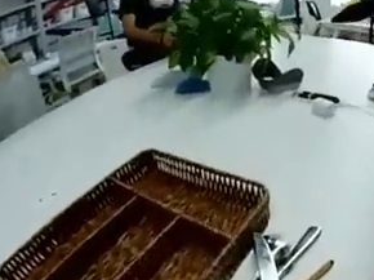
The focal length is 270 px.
(1) Give me the range from the camera to the empty brown wicker tray located at (124, 253). (in m)
Solution: Roughly 0.355 metres.
(2) How far does the white table located at (240, 137) lie from the point of view of this shot (m)?
Solution: Roughly 0.583 metres.
(3) the depth at the point at (335, 260) (m)?
Solution: Roughly 0.279 metres.
(4) What's the straight distance from the potted green plant located at (220, 34) over to the empty brown wicker tray located at (124, 253) (m)?
Solution: Roughly 0.559 metres.
(5) Find the distance between the point at (124, 140) and the camera. (in m)
Solution: Roughly 0.670 metres.
(6) Between the point at (325, 199) and the white table located at (240, 137), how far is it (m)?
Solution: Roughly 0.250 metres.
